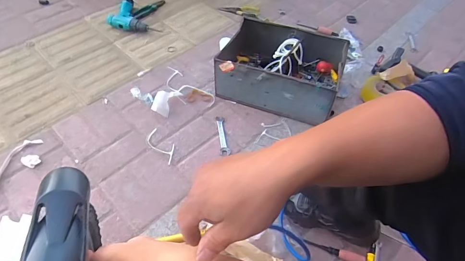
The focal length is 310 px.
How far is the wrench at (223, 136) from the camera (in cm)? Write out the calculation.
Edge pixels: (220, 117), (226, 155)
Physical span parallel to the image plane ≈ 13.0 cm
Span in the image = sqrt((226 - 220)^2 + (155 - 117)^2) = 38 px
Depth = focal length * physical span / span in the image = 310 * 13.0 / 38 = 106.1 cm
